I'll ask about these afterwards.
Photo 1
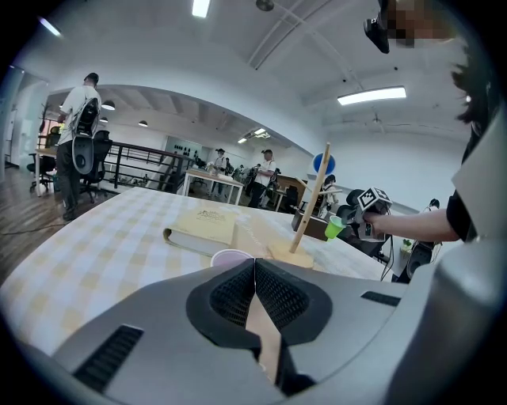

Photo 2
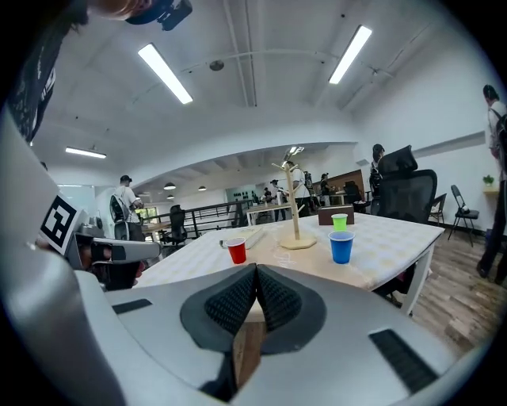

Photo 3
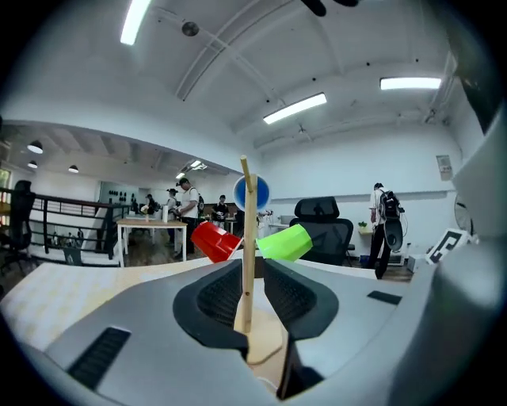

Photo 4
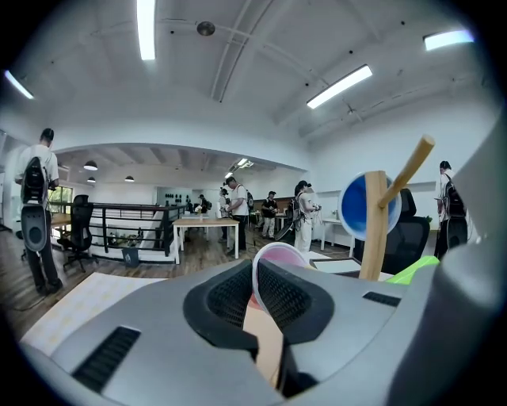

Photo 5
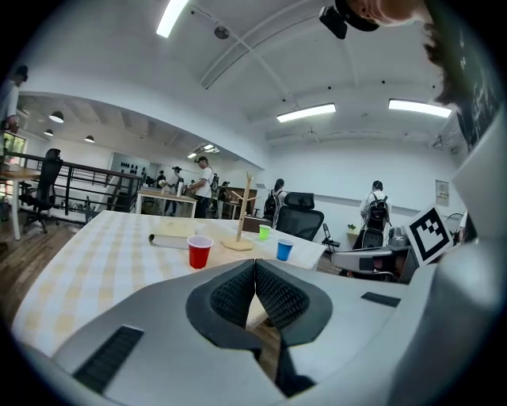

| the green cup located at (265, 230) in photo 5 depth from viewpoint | 0.73 metres. |
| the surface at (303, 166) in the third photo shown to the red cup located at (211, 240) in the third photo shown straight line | 3.65 metres. |
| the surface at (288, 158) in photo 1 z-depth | 4.80 metres. |
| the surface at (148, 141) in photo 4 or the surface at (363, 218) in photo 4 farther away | The surface at (148, 141) in photo 4. |
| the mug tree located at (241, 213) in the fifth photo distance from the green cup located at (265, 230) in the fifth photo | 0.24 metres. |
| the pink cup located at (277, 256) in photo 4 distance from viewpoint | 0.13 metres. |
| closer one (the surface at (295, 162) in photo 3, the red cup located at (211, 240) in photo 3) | The red cup located at (211, 240) in photo 3. |
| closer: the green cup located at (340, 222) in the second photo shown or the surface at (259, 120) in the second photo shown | The green cup located at (340, 222) in the second photo shown. |
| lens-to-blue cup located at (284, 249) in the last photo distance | 0.48 metres. |
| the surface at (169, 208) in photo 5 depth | 3.54 metres. |
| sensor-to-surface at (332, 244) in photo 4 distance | 2.85 metres. |
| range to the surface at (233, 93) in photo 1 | 2.08 metres. |
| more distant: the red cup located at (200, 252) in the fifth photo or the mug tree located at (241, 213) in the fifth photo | The mug tree. |
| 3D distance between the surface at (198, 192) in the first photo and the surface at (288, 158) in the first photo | 3.80 metres. |
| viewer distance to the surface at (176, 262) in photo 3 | 1.96 metres. |
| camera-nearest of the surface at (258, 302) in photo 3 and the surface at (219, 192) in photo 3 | The surface at (258, 302) in photo 3. |
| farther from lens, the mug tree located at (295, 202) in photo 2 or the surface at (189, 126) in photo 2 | The surface at (189, 126) in photo 2. |
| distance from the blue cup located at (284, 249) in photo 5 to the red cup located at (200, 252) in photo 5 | 0.34 metres. |
